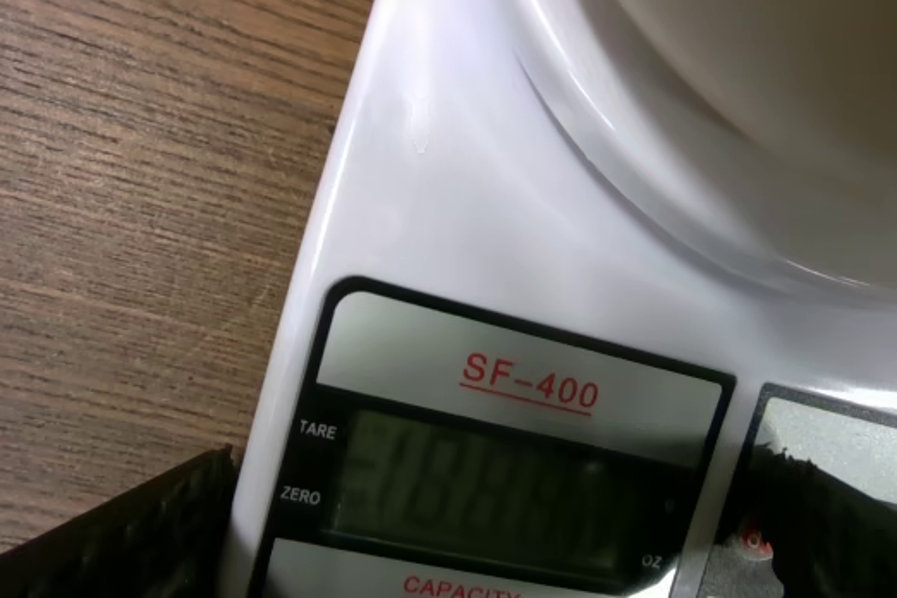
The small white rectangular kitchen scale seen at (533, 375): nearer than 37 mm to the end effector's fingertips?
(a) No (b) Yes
(b)
